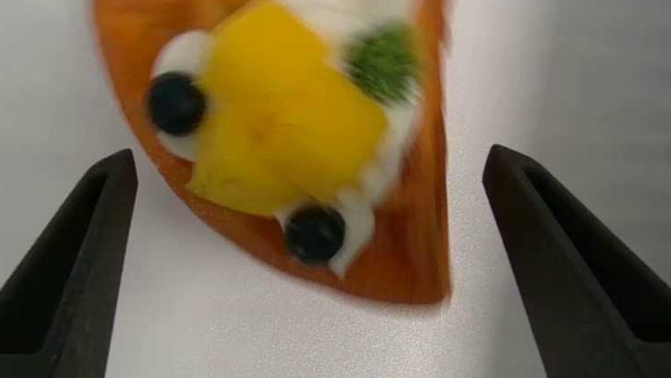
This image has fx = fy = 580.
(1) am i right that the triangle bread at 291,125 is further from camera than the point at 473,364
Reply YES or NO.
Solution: NO
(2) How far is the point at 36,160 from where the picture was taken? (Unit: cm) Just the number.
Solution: 16.5
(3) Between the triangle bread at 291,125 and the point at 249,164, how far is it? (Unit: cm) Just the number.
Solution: 1.3
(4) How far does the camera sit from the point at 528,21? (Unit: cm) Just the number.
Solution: 18.0
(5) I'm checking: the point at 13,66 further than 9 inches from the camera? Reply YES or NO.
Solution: NO
